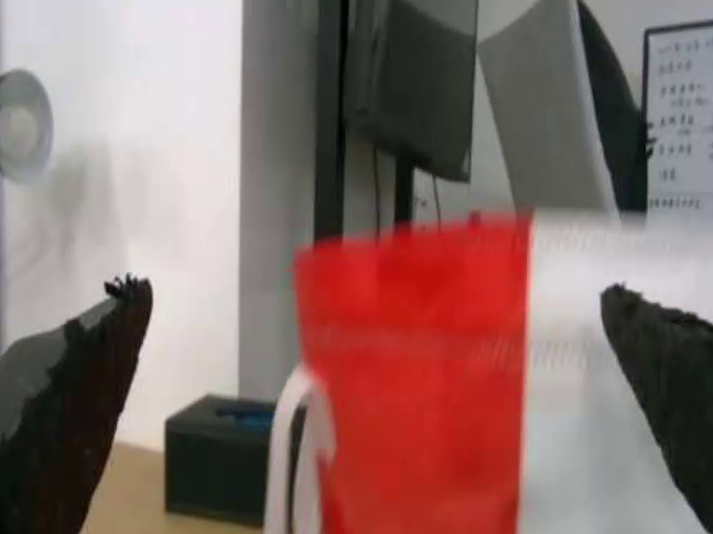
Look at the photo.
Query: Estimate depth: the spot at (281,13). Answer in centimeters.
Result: Roughly 89.9 centimeters.
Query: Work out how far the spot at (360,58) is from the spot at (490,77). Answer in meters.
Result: Roughly 1.218 meters.
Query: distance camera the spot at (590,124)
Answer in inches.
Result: Roughly 57.8 inches.
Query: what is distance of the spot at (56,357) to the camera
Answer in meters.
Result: Roughly 0.088 meters.
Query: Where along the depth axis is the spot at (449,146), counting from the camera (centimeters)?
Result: Roughly 127.8 centimeters.
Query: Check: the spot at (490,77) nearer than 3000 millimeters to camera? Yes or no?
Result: Yes.
